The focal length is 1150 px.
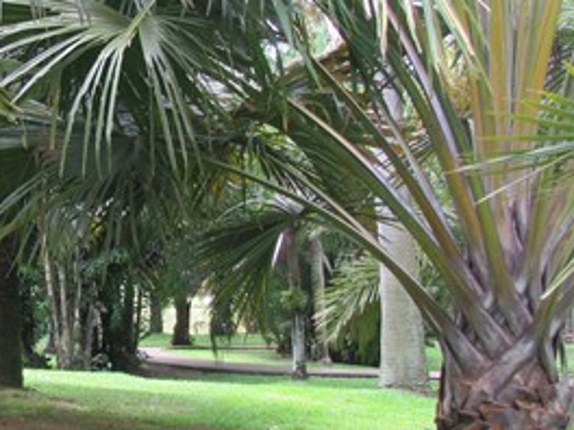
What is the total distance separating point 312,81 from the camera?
7629mm

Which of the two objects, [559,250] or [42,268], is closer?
[559,250]

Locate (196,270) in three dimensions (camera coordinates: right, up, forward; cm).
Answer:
(-74, -45, 934)

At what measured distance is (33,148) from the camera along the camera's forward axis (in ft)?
24.9

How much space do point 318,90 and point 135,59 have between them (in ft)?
4.57

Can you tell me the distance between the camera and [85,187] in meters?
7.43

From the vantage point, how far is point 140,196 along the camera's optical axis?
7784 mm

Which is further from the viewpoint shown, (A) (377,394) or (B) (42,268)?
(B) (42,268)

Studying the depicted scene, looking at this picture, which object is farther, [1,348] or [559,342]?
[1,348]

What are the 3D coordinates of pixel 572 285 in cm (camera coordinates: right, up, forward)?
(177, -44, 735)

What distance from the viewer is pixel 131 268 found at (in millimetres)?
11520

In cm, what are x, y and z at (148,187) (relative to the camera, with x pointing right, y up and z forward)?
(-91, 18, 756)

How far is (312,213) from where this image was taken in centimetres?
832

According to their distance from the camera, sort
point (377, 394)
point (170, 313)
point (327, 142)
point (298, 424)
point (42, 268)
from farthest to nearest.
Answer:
point (170, 313) → point (42, 268) → point (377, 394) → point (298, 424) → point (327, 142)

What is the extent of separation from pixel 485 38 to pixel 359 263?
10.5 m

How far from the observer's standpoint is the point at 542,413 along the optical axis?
24.3 feet

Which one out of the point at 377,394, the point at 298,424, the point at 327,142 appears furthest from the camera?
the point at 377,394

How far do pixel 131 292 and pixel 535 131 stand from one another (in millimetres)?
11404

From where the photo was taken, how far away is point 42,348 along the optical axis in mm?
27608

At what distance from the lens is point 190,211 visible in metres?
7.81

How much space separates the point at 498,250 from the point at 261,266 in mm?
2358

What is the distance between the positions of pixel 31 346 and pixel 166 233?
1296 centimetres

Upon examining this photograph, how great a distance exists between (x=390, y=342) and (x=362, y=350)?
10962 millimetres
